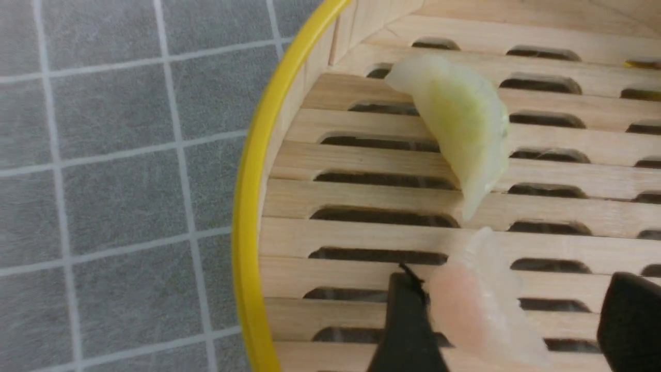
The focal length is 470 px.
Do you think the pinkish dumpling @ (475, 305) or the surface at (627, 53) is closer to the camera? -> The pinkish dumpling @ (475, 305).
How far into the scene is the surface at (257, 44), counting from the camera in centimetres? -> 21.2 centimetres.
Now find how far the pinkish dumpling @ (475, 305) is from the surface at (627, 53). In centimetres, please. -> 12.7 centimetres.
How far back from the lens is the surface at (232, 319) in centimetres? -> 18.4 centimetres.
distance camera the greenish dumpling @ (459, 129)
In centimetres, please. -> 16.1 centimetres.
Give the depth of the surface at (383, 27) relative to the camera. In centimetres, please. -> 18.6 centimetres.
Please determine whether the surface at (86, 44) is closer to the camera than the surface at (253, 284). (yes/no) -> No.
